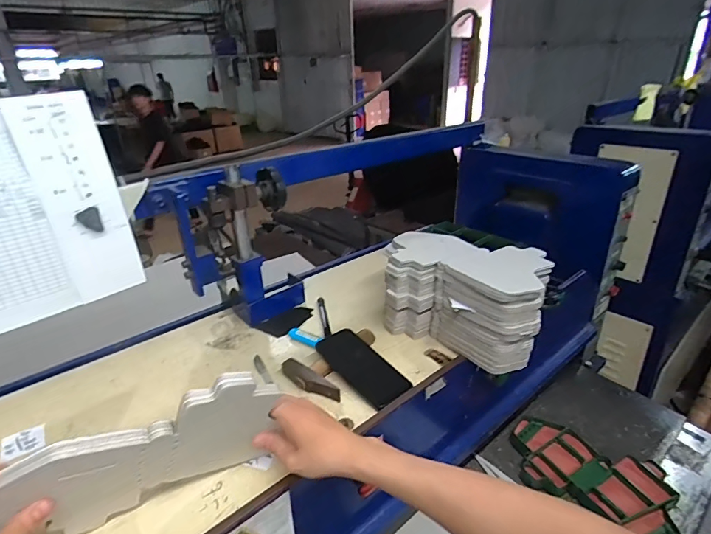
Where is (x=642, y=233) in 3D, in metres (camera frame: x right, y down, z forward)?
(1.011, -0.118, 1.494)

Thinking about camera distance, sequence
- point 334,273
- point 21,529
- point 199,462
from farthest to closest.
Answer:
point 334,273
point 199,462
point 21,529

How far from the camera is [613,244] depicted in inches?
40.57

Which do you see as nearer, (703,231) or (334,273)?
(334,273)

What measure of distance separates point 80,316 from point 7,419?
1.361 meters

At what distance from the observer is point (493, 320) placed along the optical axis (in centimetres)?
63.7

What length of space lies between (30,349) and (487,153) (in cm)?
186.7

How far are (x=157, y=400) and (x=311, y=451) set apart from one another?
312mm

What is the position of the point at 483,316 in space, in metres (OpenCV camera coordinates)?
(0.196, 0.075, 0.650)

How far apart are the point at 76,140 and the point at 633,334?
71.93 inches

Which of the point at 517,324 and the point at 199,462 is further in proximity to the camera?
the point at 517,324

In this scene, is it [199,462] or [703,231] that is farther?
[703,231]

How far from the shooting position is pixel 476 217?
1.424m

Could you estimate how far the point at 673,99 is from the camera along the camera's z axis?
1.940 meters

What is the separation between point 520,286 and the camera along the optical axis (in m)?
0.703

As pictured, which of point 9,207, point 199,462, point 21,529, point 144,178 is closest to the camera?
point 21,529

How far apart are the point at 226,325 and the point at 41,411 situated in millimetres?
305

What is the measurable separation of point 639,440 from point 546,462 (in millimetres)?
246

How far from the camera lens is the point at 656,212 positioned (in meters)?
1.437

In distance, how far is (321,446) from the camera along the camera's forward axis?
0.468m

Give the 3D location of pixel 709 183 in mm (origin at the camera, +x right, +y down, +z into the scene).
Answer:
(1066, -252, 1280)

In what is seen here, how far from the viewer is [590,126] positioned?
57.17 inches

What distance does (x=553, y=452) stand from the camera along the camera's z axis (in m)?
0.855
